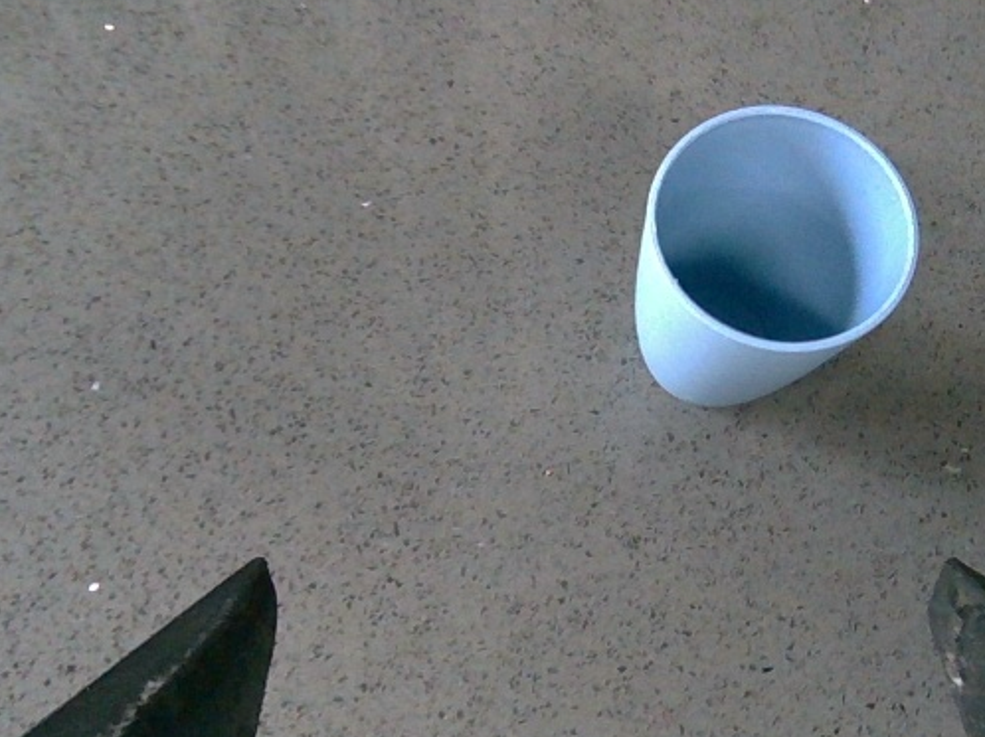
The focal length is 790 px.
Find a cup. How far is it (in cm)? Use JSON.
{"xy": [780, 244], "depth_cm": 28.9}
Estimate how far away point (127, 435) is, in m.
0.32
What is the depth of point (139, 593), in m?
0.30
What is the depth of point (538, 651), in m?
0.29
